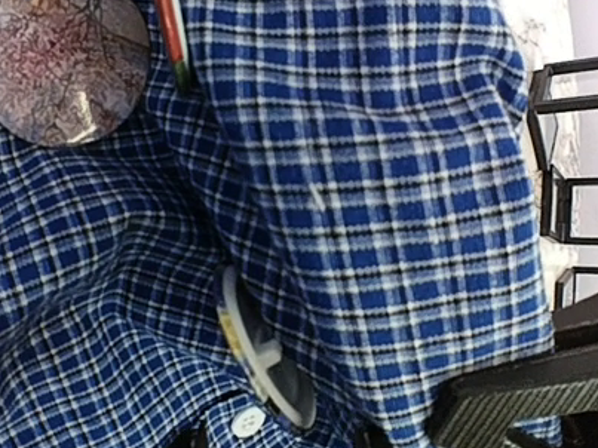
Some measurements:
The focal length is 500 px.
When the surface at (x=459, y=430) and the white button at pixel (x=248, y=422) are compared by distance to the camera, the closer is the surface at (x=459, y=430).
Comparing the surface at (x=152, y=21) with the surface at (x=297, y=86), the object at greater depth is the surface at (x=152, y=21).
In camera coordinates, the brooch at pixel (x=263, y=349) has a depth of 0.106 metres.
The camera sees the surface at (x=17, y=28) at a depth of 0.096 metres.
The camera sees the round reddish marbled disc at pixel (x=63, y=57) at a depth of 0.105 metres.
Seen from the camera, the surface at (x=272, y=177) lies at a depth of 0.086 metres.
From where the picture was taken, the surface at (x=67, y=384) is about 0.111 metres away.
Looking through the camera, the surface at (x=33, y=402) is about 0.104 metres away.
